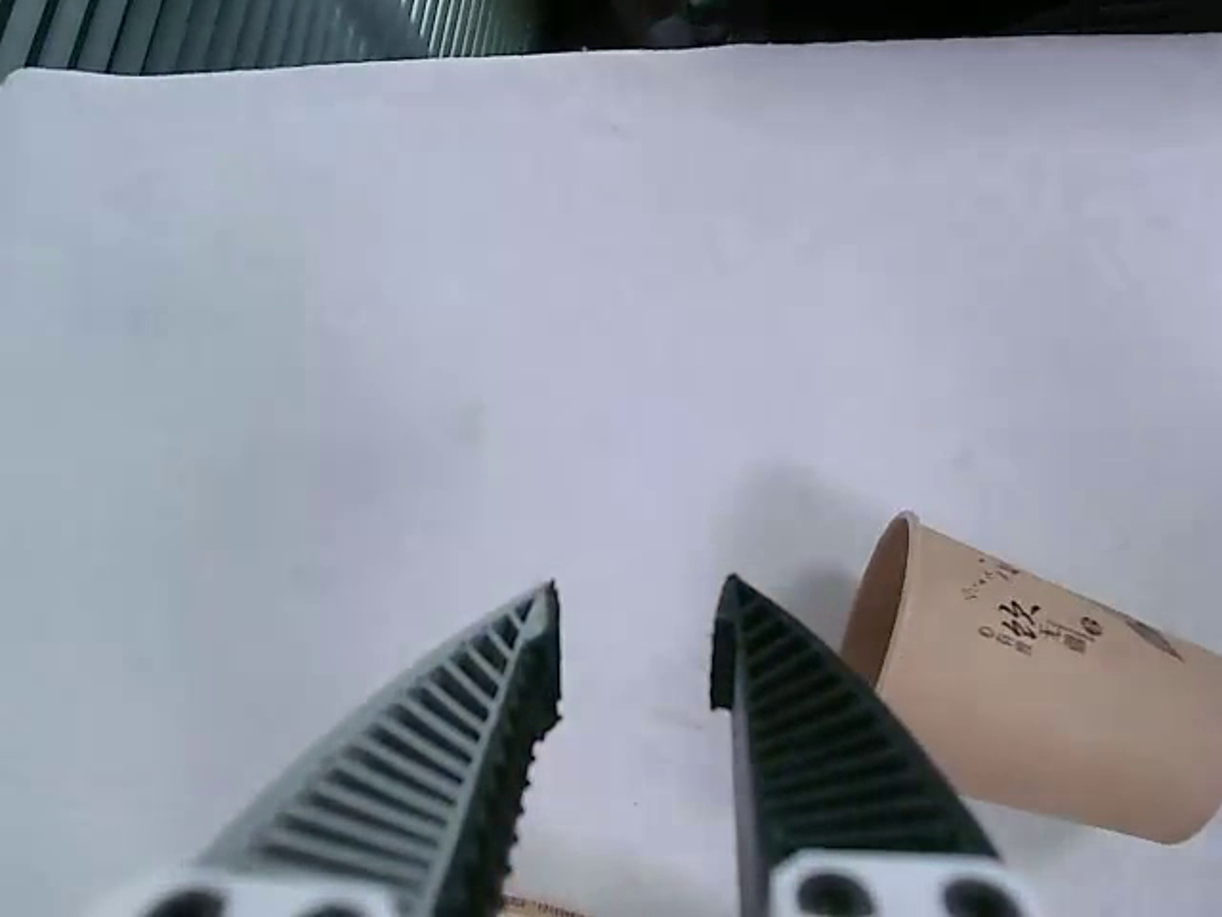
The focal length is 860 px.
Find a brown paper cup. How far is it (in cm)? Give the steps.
Position in the image: (1051, 702)
Endpoints: (990, 800), (1084, 597)
Apparent span = √((1084 - 990)² + (800 - 597)²) = 224 px
Physical span ≈ 5.6 cm
Distance from the camera = focal length × physical span / apparent span = 860 × 5.6 / 224 = 21.5 cm
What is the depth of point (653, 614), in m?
0.287
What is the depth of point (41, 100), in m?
0.403
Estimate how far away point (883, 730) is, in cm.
9.8
